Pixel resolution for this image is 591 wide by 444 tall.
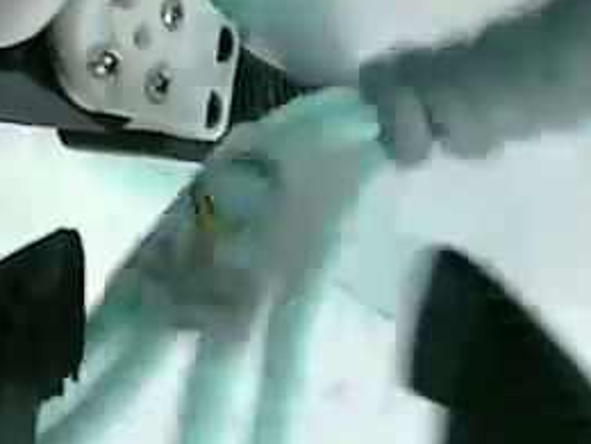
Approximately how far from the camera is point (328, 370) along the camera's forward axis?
1.125 ft

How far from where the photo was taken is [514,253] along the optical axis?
38.0 cm

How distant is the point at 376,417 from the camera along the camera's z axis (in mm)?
352

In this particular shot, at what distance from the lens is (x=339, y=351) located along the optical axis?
1.133 feet

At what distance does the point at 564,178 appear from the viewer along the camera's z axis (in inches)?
15.44

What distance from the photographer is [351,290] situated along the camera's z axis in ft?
1.140
